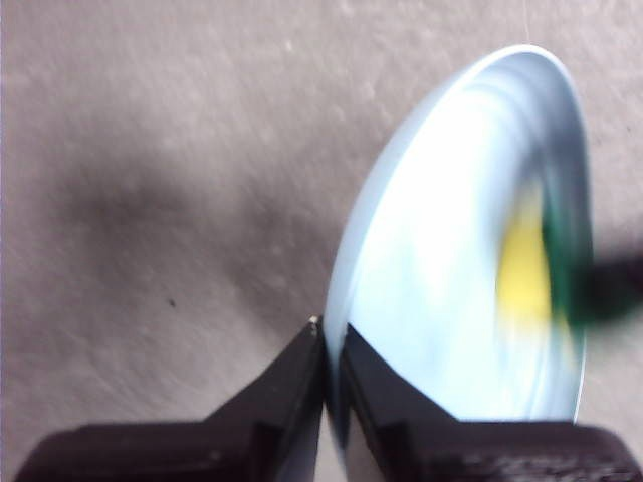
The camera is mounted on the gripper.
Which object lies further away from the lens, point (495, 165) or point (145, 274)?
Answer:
point (145, 274)
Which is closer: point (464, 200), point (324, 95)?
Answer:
point (464, 200)
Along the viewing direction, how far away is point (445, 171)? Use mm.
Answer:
156 millimeters
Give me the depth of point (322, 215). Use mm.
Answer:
317 millimeters
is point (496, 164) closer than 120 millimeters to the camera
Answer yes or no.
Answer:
no
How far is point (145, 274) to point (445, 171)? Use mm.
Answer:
188 millimeters
